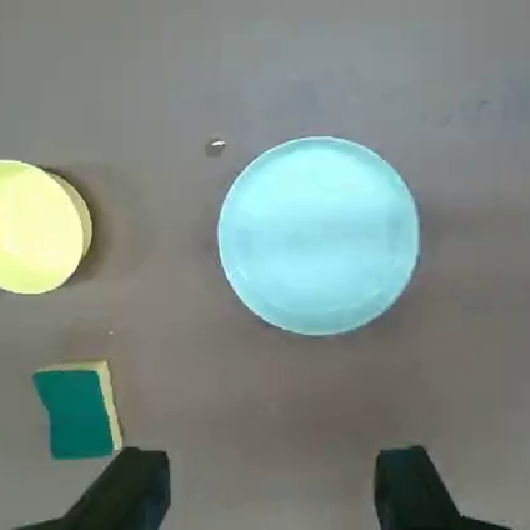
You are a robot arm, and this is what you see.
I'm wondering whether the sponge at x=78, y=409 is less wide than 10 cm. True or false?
True.
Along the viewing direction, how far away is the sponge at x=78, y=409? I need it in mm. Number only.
500
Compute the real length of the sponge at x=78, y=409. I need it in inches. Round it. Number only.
4
